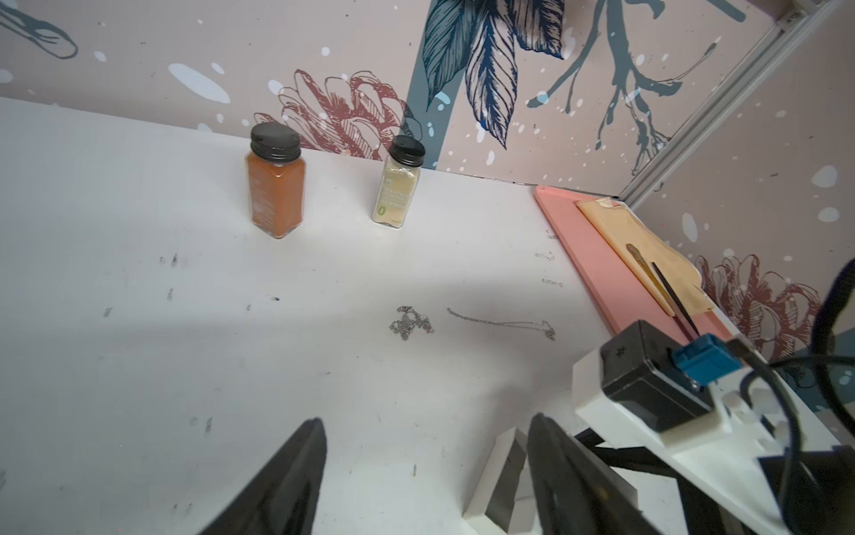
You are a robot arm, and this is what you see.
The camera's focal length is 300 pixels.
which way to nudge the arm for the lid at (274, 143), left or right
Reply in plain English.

To line up with the lid at (274, 143), the gripper must shift left.

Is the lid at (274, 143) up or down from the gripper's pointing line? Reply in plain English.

For pointing at the lid at (274, 143), the required vertical shift in the gripper frame is up.

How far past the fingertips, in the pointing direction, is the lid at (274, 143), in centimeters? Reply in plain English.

The fingertips would come level with the lid at (274, 143) after a forward move of 23 cm.

